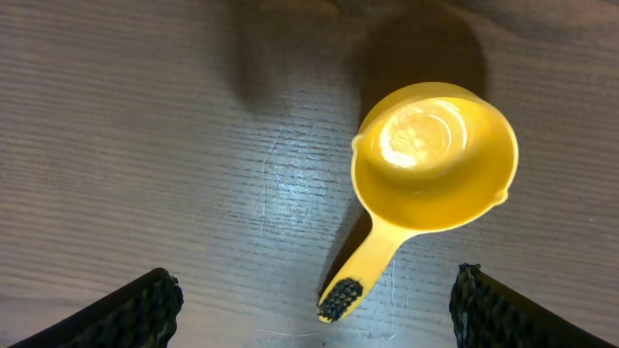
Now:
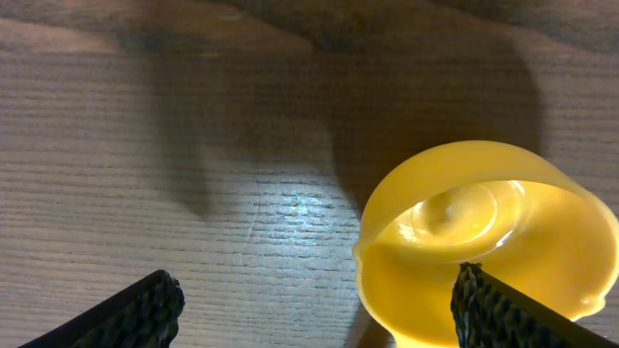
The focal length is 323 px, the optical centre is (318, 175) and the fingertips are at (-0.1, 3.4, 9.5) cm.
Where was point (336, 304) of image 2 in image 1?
[330, 211]
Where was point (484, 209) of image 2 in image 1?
[440, 138]
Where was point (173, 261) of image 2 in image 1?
[210, 164]
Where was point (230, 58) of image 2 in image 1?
[279, 12]
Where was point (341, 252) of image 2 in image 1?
[339, 167]
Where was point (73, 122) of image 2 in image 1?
[157, 46]
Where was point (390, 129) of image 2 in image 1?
[383, 75]
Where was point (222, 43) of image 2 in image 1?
[275, 1]
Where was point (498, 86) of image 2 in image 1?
[459, 53]
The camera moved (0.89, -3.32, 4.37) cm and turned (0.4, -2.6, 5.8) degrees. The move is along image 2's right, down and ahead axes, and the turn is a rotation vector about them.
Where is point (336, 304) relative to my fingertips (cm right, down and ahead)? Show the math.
Same point in image 1: (330, 211)
Lens distortion: small
Corrected for the turn = (330, 211) rotated by (-0.4, 2.6, -5.8) degrees = (348, 211)
Shift in y = 211 − 304 = -93 px
Pixels from centre = 211 − 175 = 36 px
Depth = (focal length × move down − pixels from centre × move ahead) / shift = (323 × (-3.32) − 36 × 4.37) / (-93) = (-1072.36 − 157.32) / (-93) = -1229.68 / (-93) = 13.2 cm
Right of the camera = (x − centre x) × depth / focal length = (336 − 318) × 13.2 / 323 = 0.7 cm
Down from the camera = (y − centre y) × depth / focal length = (304 − 175) × 13.2 / 323 = 5.3 cm
From the fingertips = (right, down, depth) − fingertips = (0.7, 5.3, 13.2) − (-0.1, 3.4, 9.5) = (0.8, 1.9, 3.7) cm
Between the fingers? no
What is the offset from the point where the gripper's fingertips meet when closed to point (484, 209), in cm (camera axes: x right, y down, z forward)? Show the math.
Same point in image 1: (440, 138)
Lens distortion: small
Corrected for the turn = (440, 138) rotated by (-0.4, 2.6, -5.8) degrees = (453, 127)
Shift in y = 127 − 209 = -82 px
Pixels from centre = 127 − 175 = -48 px
Depth = (focal length × move down − pixels from centre × move ahead) / shift = (323 × (-3.32) − (-48) × 4.37) / (-82) = (-1072.36 − (-209.76)) / (-82) = -862.6 / (-82) = 10.5 cm
Right of the camera = (x − centre x) × depth / focal length = (484 − 318) × 10.5 / 323 = 5.4 cm
Down from the camera = (y − centre y) × depth / focal length = (209 − 175) × 10.5 / 323 = 1.1 cm
From the fingertips = (right, down, depth) − fingertips = (5.4, 1.1, 10.5) − (-0.1, 3.4, 9.5) = (5.5, -2.3, 1.0) cm
Between the fingers? no
